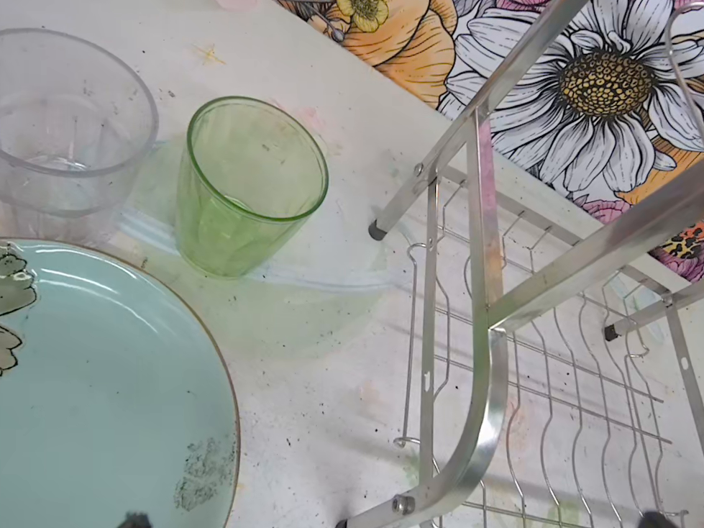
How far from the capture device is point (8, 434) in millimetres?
246

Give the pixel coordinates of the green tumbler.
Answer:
(248,190)

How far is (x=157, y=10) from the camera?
1.414ft

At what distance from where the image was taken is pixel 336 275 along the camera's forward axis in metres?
0.391

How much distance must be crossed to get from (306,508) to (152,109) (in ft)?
0.757

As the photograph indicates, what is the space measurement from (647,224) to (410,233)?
30.1cm

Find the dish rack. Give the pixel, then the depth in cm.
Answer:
(487, 377), 21.2 cm

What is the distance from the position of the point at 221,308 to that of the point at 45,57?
16.0 cm

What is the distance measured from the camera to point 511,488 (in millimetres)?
375

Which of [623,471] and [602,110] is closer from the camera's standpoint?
[623,471]

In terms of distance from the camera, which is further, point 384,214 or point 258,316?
point 384,214

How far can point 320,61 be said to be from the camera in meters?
0.507

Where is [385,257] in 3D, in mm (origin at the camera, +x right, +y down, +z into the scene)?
(31, -5, 426)

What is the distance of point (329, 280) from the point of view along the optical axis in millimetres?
385

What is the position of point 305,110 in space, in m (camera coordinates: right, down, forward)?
(-0.041, -0.135, 0.463)

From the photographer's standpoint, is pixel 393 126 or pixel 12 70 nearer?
pixel 12 70

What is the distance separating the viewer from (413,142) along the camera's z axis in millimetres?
525

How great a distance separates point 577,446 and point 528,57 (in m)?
0.328

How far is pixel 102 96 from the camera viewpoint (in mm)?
286
